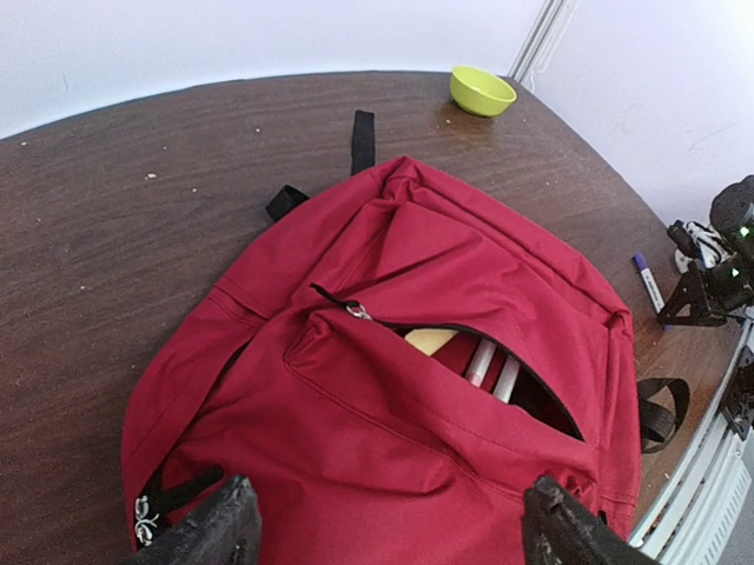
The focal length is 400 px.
Question: Which direction, left or right, aligns the end effector with the black strap at (657, 420)?
Answer: Right

Question: Is the zipper at (351, 306) sitting left or right of the fingertips?
Answer: Left

Question: Along the approach direction, how far must the gripper still advance to reach the black strap at (657, 420)?
Answer: 15.5 cm

Question: How much reach is still needed along the approach axis to get level with the zipper at (351, 306)?
Answer: 15.7 cm

